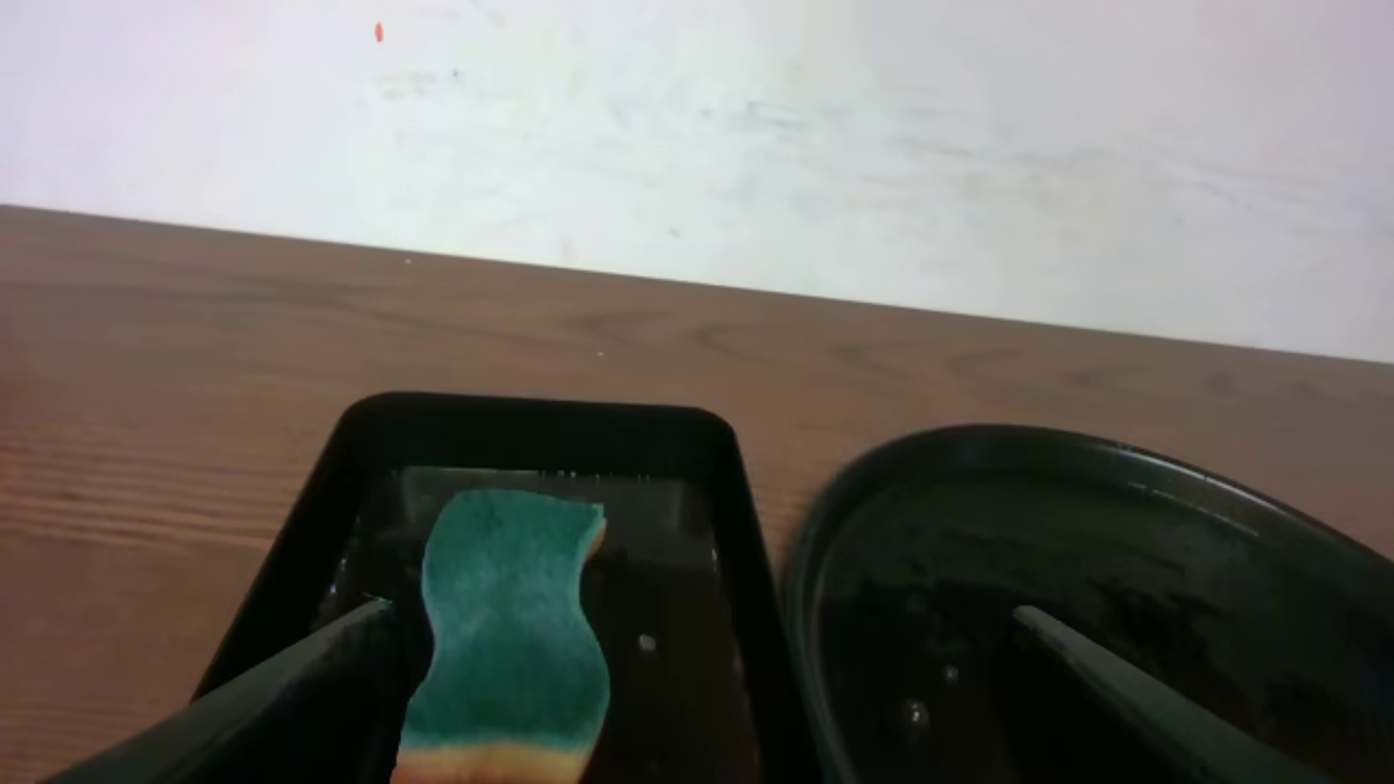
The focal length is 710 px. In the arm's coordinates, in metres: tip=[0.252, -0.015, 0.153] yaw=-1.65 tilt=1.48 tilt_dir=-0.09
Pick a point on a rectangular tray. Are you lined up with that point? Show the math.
Rectangular tray: at (702, 621)
Where the gripper would land, going straight down: below the picture
Gap right in the picture: about 0.025 m
Gap up in the picture: about 0.144 m
Picture right, in the arm's axes = (cos(yaw), sin(yaw)) = (cos(-1.65), sin(-1.65)) = (-0.079, -0.997)
Picture up, in the arm's axes = (-sin(yaw), cos(yaw)) = (0.997, -0.079)
Move = gap right * picture right + gap up * picture up = 0.025 * (-0.079, -0.997) + 0.144 * (0.997, -0.079) = (0.142, -0.036) m
Target = tip + move = (0.252, -0.015) + (0.142, -0.036) = (0.394, -0.051) m
Length of the move = sqrt(0.142^2 + (-0.036)^2) = 0.146 m
Lined up (within 0.02 m)? 0.146 >= 0.02, so no
